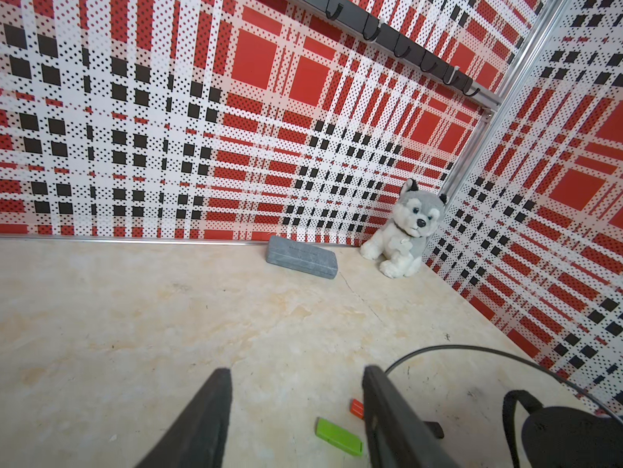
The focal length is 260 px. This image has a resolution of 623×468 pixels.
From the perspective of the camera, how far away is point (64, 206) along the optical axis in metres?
0.44

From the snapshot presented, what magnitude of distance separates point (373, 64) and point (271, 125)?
0.24 metres

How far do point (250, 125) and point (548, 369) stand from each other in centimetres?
86.9

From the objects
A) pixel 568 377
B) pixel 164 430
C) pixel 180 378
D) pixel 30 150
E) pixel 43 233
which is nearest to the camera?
pixel 164 430

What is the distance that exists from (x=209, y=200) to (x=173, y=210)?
7.5 centimetres

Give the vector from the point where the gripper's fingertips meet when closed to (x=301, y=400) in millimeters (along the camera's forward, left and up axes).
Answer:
(258, 8, -159)

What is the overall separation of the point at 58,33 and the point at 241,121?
271mm

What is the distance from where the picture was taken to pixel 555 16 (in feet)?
2.20

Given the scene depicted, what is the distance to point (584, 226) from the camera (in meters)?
0.63

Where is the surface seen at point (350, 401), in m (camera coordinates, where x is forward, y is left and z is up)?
(0.378, -0.053, -0.222)

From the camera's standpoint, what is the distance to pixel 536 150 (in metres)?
0.70

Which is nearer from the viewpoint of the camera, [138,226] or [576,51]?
[138,226]

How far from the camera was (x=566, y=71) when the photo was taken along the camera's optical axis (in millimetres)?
663

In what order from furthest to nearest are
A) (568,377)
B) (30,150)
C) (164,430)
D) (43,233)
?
1. (568,377)
2. (43,233)
3. (30,150)
4. (164,430)

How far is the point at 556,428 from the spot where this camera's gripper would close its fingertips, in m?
0.24

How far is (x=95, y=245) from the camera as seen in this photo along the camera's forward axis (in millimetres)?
437

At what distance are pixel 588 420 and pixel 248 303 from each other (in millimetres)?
402

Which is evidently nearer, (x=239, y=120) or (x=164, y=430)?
(x=164, y=430)

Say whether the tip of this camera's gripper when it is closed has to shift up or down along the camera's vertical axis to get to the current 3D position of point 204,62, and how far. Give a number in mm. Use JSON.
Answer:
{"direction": "up", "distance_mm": 315}

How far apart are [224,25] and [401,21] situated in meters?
0.35

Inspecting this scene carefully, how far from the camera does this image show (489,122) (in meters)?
0.77

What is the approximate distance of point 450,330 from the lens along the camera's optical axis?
1.980 ft

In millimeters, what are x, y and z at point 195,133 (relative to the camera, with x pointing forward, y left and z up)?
(474, 218, 176)

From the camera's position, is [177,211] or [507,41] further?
[507,41]

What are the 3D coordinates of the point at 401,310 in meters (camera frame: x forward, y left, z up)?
(0.600, -0.198, -0.158)

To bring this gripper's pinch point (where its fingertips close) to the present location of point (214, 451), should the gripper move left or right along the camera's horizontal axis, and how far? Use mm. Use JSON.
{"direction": "left", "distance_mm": 23}

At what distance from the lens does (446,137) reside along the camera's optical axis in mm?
769
